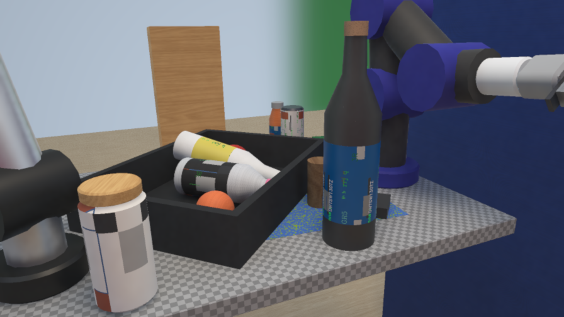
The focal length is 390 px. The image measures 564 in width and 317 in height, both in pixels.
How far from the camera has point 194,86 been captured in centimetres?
251.8

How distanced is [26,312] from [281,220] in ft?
1.15

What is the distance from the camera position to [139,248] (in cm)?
40.9

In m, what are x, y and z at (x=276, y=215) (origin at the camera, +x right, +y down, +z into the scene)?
(-0.009, 0.088, 0.595)

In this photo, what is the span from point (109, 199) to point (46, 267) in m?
0.15

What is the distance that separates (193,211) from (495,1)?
0.79 metres

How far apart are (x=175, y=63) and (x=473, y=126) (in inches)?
76.56

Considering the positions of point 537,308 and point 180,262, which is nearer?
point 180,262

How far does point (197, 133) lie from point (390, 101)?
43.9 centimetres

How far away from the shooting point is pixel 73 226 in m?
0.60

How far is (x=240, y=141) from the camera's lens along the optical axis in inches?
35.16

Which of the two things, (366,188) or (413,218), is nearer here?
(366,188)

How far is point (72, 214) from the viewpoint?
0.59m

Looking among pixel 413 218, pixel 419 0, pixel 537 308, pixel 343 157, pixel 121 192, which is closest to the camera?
pixel 121 192

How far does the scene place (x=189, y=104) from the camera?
99.84 inches

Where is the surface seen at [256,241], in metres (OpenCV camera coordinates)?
(-0.035, 0.115, 0.535)

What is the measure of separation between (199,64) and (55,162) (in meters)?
2.14

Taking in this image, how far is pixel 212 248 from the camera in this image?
0.50 metres

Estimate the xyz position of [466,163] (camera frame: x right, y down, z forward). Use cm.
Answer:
(46.6, 1.2, 97.8)

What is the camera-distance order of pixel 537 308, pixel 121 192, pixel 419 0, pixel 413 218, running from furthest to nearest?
pixel 537 308 → pixel 419 0 → pixel 413 218 → pixel 121 192

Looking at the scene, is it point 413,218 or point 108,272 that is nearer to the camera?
point 108,272

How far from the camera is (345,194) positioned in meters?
0.51

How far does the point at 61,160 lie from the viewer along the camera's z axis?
463 millimetres
